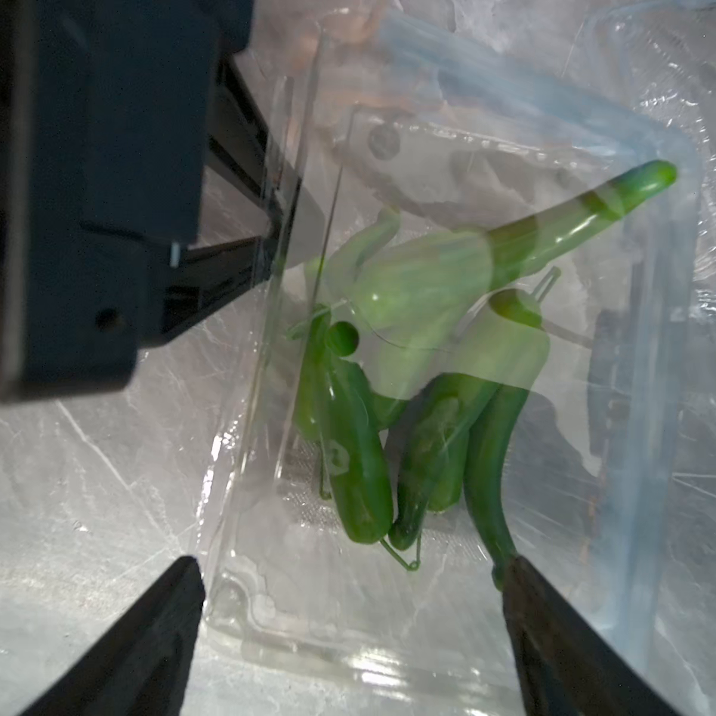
<question>What vertical correction in the tool frame aligns the tool tip with the container @ (x=411, y=125)? Don't use digits.</question>
<answer>Nine centimetres up.</answer>
<question>How far forward until the jaws are level with the container @ (x=411, y=125)? Don't use digits.</question>
<answer>Seventeen centimetres.</answer>
<question>I'm aiming for the container @ (x=411, y=125): left or right from here?</question>
<answer>Right.</answer>
